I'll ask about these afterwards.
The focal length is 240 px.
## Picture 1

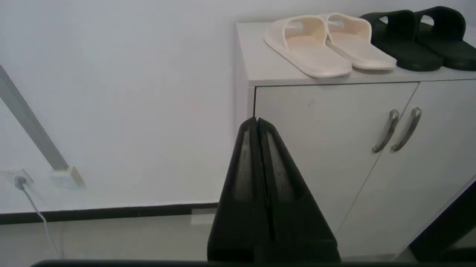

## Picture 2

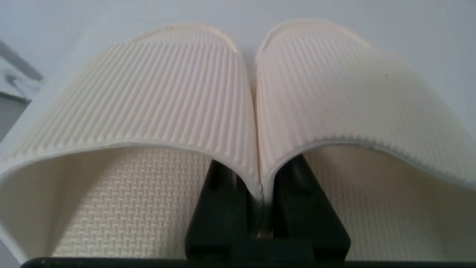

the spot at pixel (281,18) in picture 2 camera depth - 0.19 meters
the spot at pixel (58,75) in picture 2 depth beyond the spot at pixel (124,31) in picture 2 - 0.05 meters
